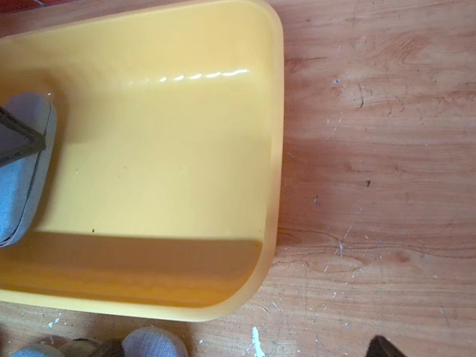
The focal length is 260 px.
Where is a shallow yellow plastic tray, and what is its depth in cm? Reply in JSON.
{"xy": [150, 238], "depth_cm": 26.0}
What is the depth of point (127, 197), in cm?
27.9
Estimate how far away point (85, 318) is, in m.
0.256
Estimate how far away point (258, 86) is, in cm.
27.5
